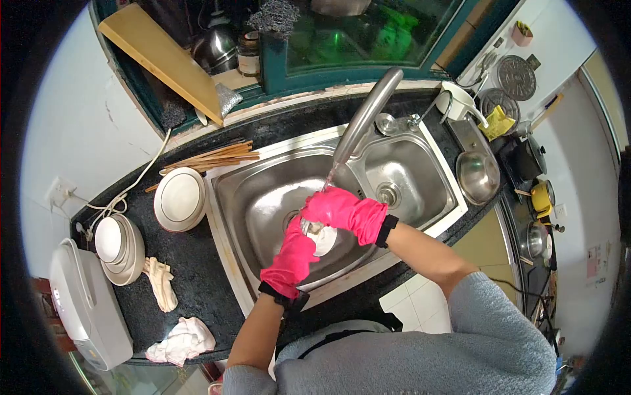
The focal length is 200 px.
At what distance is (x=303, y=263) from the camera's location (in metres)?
0.367

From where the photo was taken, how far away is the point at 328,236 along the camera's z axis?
51.5 centimetres

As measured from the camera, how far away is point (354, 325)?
42.6 centimetres

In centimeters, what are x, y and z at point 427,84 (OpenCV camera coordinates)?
(39.6, -45.3, 65.8)

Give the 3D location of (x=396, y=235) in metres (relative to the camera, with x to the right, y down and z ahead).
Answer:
(0.119, 0.071, 0.342)

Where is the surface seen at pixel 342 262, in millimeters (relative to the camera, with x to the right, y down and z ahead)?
(41, 217, 633)

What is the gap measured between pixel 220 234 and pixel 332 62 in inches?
21.52

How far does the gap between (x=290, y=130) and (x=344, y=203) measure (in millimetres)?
294

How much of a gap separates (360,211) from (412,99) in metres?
0.563

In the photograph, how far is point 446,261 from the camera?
28.2cm

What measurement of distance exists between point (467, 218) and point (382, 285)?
0.398 meters

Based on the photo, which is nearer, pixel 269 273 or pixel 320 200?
pixel 269 273

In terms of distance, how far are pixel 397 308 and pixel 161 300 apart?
57.37 inches

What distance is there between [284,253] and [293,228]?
80 mm

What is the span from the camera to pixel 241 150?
19.51 inches

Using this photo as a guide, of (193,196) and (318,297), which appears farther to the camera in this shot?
(318,297)

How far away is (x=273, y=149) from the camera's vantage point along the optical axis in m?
0.517

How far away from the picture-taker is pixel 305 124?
1.835 feet

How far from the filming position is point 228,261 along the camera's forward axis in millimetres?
412

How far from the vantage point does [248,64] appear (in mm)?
438

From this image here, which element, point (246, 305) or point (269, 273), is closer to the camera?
point (269, 273)
